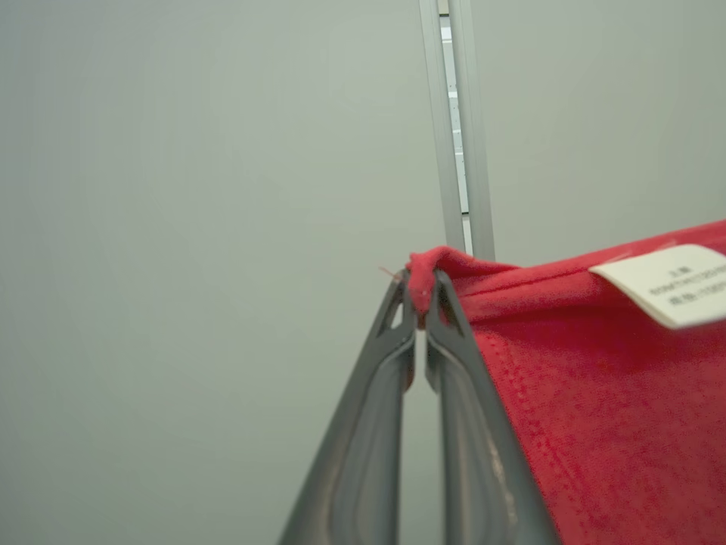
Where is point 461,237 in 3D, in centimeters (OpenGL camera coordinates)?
(15.7, 5.7, -56.7)

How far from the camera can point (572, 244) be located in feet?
1.832

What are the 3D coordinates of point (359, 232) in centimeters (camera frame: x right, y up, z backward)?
(-0.4, 6.3, -57.3)

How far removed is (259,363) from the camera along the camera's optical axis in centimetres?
61.4

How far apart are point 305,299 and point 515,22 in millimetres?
533

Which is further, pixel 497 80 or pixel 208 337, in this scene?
pixel 208 337

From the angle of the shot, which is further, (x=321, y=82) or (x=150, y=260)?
(x=150, y=260)

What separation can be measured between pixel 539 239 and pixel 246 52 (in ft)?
1.740

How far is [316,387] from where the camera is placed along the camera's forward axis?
0.619m

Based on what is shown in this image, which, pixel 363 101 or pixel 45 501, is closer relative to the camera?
pixel 363 101

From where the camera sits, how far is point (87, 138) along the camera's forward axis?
0.570 meters

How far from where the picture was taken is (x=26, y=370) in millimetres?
619

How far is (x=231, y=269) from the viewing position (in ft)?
1.942

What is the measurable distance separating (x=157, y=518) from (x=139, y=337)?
32.7 cm

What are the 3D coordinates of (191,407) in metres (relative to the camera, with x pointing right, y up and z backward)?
(-0.275, -0.218, -0.631)

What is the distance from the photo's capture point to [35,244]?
600 mm

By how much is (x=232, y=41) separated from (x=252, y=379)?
1.698 feet

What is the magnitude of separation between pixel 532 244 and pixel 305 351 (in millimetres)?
404

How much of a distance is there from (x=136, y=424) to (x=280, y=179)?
465 millimetres

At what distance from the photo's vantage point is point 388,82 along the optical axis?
0.538 m

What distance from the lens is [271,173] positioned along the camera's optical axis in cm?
56.6
